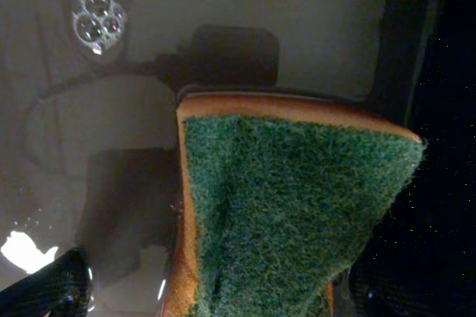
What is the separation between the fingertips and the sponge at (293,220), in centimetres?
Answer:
3.1 centimetres
